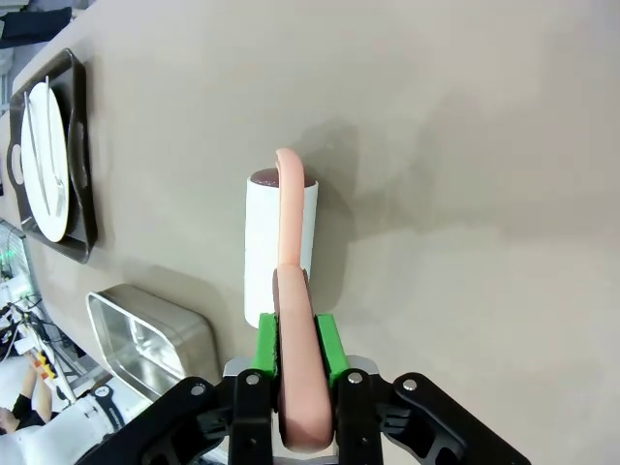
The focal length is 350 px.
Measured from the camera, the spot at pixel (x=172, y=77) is 26.9 centimeters away.
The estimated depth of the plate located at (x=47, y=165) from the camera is 43.1 centimeters.
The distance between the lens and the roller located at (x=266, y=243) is 20.0 centimeters.
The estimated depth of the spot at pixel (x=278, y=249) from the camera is 18.1 centimeters.
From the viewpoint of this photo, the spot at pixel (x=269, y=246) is 20.0 centimeters away.
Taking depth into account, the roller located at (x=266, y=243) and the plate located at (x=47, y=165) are 46.3 centimeters apart.
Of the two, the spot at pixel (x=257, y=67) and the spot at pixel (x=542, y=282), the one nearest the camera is the spot at pixel (x=542, y=282).
